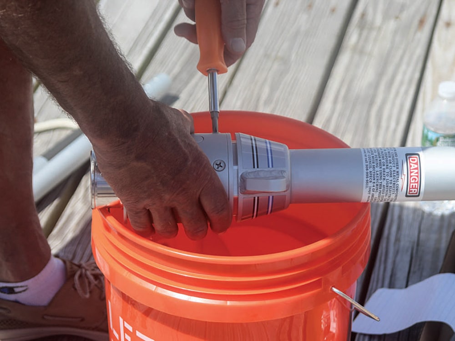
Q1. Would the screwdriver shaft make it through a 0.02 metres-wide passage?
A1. Yes.

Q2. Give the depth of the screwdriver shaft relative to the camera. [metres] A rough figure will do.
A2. Approx. 0.88 metres.

